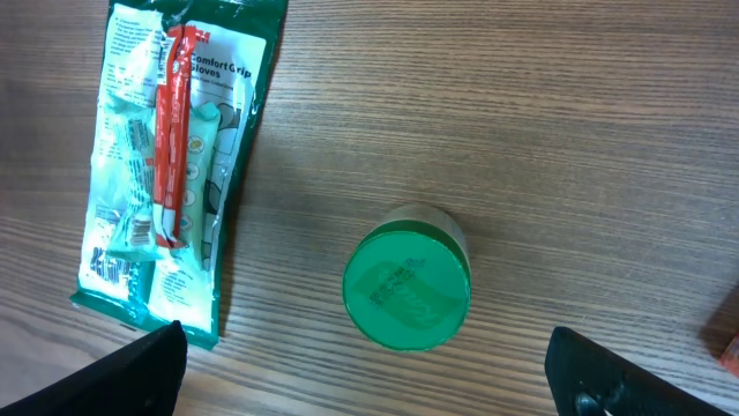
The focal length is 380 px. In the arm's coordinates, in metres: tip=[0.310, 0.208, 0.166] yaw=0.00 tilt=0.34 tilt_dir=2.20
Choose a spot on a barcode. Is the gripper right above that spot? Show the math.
Barcode: pixel (142, 224)
Spot straight below the gripper: (405, 250)
Offset right in the picture ~ -0.201 m
Offset up in the picture ~ -0.007 m (as if seen from straight overhead; perspective puts the point's pixel above the landing spot)
Picture right, in the arm's axes = (cos(yaw), sin(yaw)) = (cos(0.00), sin(0.00)) = (1.000, 0.000)
Picture up, in the arm's axes = (-sin(yaw), cos(yaw)) = (0.000, 1.000)
Move = offset right * picture right + offset up * picture up = -0.201 * (1.000, 0.000) + (-0.007) * (0.000, 1.000) = (-0.201, -0.007) m
Target = tip + move = (0.310, 0.208) + (-0.201, -0.007) = (0.109, 0.201) m
Distance to move = sqrt((-0.201)**2 + (-0.007)**2) = 0.201 m
Lined up (within 0.02 m)? 0.201 >= 0.02, so no
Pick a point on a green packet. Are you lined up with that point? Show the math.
Green packet: pixel (147, 290)
Spot straight below the gripper: (405, 250)
Offset right in the picture ~ -0.228 m
Offset up in the picture ~ -0.071 m
Picture right, in the arm's axes = (cos(yaw), sin(yaw)) = (cos(0.00), sin(0.00)) = (1.000, 0.000)
Picture up, in the arm's axes = (-sin(yaw), cos(yaw)) = (0.000, 1.000)
Move = offset right * picture right + offset up * picture up = -0.228 * (1.000, 0.000) + (-0.071) * (0.000, 1.000) = (-0.228, -0.071) m
Target = tip + move = (0.310, 0.208) + (-0.228, -0.071) = (0.082, 0.137) m
Distance to move = sqrt((-0.228)**2 + (-0.071)**2) = 0.239 m
Lined up (within 0.02 m)? 0.239 >= 0.02, so no
